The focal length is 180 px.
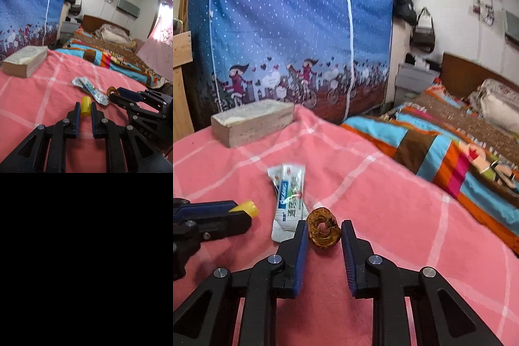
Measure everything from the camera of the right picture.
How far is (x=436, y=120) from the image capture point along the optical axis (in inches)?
28.74

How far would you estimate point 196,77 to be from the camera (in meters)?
0.548

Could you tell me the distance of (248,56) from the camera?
50.7cm

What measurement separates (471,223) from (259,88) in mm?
777

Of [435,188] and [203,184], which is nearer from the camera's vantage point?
[203,184]

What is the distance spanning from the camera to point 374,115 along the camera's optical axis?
1.587m

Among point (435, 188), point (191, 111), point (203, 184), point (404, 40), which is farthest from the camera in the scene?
point (404, 40)

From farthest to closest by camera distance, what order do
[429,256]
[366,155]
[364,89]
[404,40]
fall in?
[404,40] → [364,89] → [366,155] → [429,256]

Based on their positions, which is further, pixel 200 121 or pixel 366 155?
pixel 200 121

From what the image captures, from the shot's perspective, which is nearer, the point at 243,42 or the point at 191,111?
the point at 243,42

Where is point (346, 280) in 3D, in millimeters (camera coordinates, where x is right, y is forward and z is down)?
(2, 101, 70)

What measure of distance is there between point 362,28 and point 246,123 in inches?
45.25

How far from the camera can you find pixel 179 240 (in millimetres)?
58

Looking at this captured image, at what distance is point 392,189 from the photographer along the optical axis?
179 mm

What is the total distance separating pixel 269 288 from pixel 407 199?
149mm

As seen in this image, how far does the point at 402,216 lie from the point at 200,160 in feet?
0.810

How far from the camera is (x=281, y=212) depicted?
131 millimetres

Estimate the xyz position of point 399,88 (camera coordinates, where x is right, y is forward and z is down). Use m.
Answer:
(0.613, 1.773, -0.927)

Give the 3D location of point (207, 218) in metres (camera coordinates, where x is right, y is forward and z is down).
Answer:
(-0.085, 0.085, 0.028)

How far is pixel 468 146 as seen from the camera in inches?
17.67

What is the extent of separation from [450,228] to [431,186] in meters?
0.064

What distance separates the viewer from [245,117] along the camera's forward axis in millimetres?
221

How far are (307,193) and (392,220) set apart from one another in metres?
0.080
